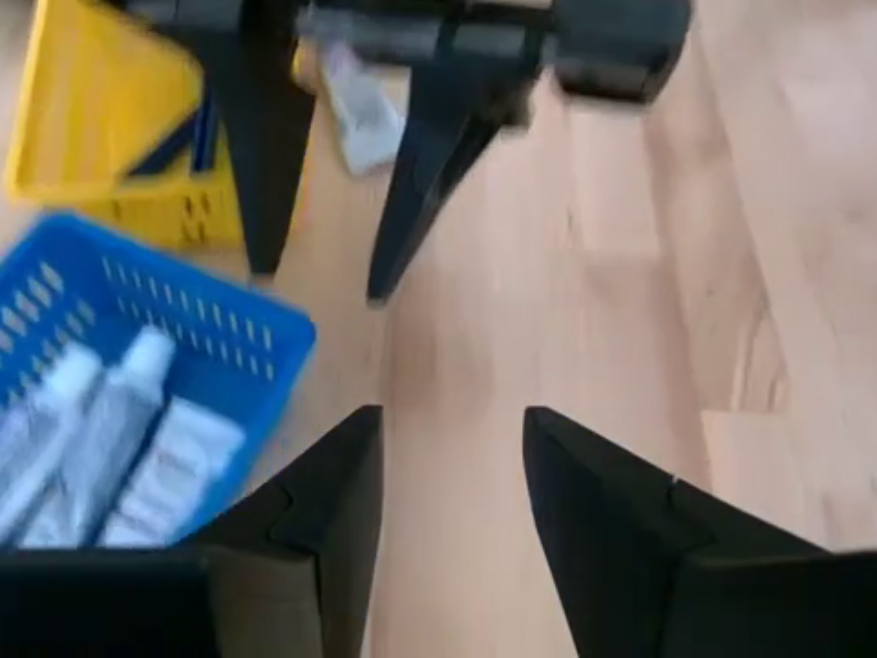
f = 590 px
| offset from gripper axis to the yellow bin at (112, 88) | 165 mm to the left, 72 mm up. |
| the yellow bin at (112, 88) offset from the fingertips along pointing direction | 239 mm. |
